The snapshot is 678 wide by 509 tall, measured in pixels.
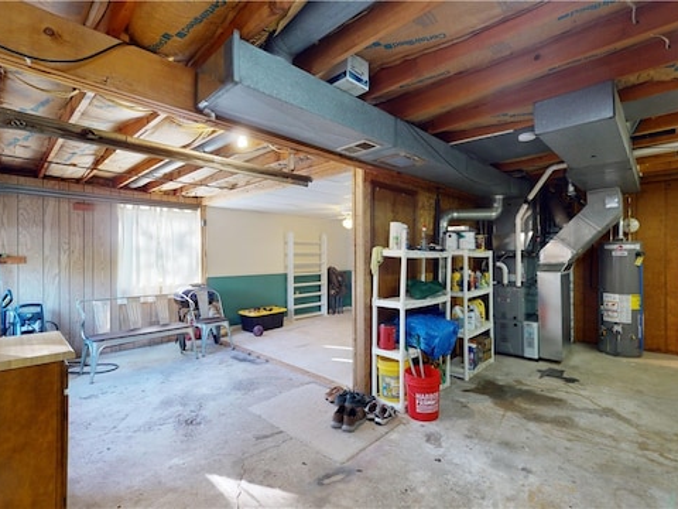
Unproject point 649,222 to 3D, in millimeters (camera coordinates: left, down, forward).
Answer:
(-4470, -458, 4654)

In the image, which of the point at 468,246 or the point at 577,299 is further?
the point at 577,299

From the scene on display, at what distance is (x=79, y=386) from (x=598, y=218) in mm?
5967

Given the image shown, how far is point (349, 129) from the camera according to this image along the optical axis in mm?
2085

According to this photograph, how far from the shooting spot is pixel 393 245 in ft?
10.1

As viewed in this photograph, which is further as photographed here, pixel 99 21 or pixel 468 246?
pixel 468 246

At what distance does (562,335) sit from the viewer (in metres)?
4.53

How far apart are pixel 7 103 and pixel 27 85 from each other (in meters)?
0.44

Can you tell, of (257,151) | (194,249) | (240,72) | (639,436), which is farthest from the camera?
(194,249)

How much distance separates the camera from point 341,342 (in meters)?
5.11

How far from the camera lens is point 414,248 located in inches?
142

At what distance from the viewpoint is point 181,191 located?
5.39m

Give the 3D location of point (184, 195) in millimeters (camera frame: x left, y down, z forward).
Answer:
(2475, -949, 5611)

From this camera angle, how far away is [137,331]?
170 inches

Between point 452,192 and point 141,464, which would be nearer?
point 141,464

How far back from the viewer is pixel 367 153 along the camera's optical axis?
2.60m

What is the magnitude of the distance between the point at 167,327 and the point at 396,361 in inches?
126

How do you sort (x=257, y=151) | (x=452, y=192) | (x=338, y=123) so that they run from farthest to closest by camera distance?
(x=452, y=192) → (x=257, y=151) → (x=338, y=123)

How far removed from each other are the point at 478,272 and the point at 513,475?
8.72 ft

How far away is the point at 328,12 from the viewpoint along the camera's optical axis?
140 centimetres

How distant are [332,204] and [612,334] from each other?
4.45 metres

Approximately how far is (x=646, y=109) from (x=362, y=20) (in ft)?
6.80

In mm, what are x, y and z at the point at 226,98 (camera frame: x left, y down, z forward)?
(543, -766, 1692)
